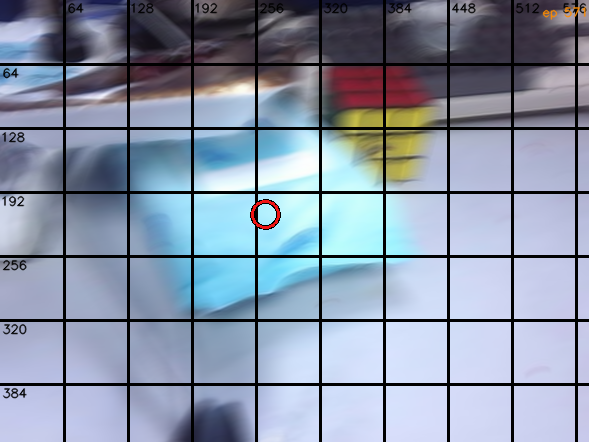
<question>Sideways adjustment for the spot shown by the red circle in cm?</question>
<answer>Measured left/right from the fingertips, the spot shown by the red circle sits 0.6 cm to the right.</answer>
